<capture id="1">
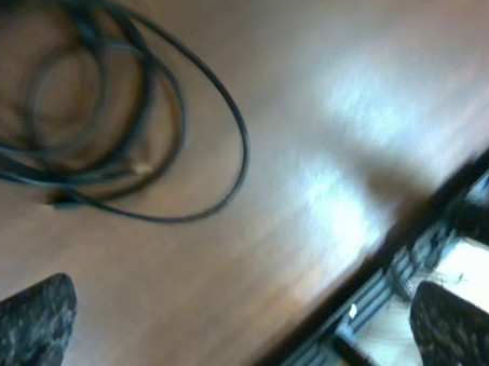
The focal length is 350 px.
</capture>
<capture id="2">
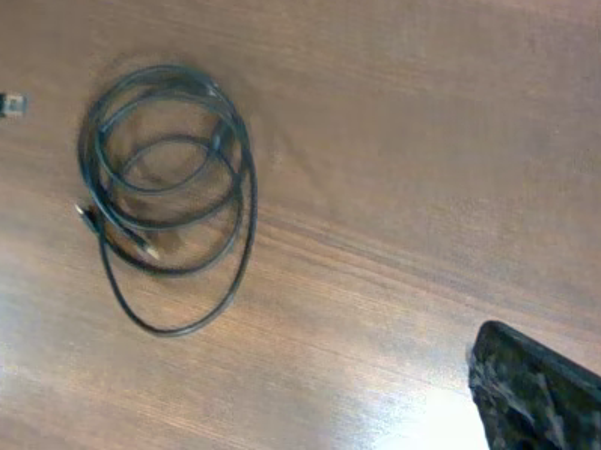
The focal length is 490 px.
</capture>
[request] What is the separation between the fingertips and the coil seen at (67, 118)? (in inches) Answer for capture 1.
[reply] 10.0 inches
